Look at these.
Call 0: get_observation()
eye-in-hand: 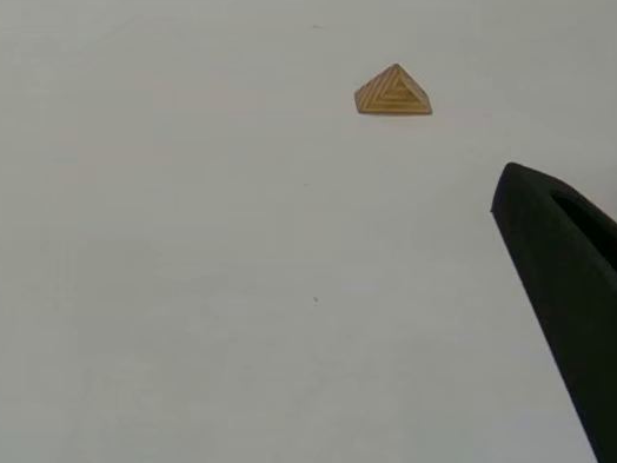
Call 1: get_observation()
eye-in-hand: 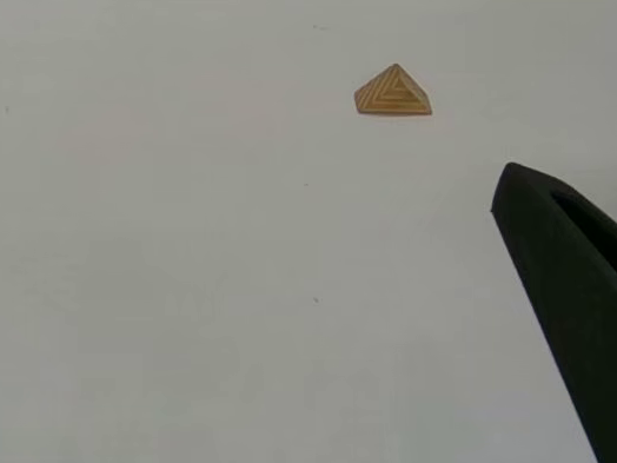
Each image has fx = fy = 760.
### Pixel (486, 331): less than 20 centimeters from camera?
Nope.

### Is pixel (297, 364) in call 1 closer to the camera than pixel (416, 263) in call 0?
Yep.

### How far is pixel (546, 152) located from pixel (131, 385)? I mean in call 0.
About 29.7 centimeters.

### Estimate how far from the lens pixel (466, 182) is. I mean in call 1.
About 46.8 centimeters.

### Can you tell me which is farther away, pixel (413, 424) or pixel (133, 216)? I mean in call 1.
Pixel (133, 216).

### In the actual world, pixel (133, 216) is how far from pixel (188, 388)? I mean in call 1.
About 12.2 centimeters.

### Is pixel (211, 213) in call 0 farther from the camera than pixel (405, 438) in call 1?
Yep.

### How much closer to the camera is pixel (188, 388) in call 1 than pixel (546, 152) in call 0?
15.7 centimeters.

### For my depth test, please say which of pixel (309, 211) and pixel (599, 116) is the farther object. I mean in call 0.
Pixel (599, 116).

